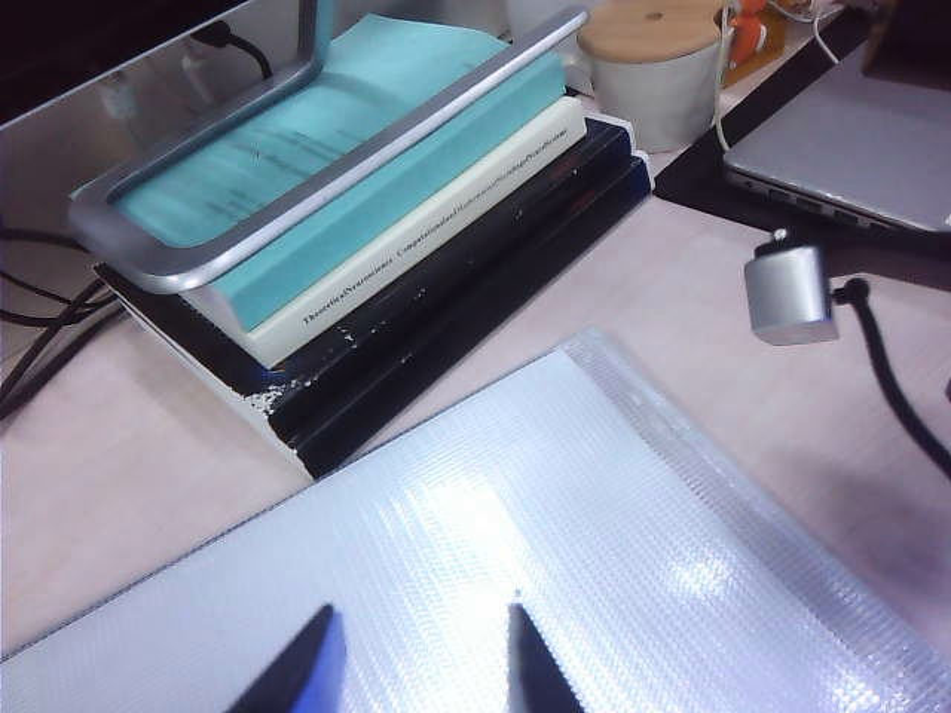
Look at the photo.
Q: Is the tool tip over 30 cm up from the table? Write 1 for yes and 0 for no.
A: 0
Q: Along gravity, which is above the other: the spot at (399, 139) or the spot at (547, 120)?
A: The spot at (399, 139)
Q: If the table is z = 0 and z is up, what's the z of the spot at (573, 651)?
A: ~0.0 cm
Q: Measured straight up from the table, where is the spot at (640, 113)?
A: ~3.5 cm
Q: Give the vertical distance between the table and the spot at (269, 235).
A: ~9.9 cm
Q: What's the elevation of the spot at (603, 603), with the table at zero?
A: ~0.0 cm
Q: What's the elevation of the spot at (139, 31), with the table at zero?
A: ~18.6 cm
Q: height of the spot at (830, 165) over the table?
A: ~2.6 cm
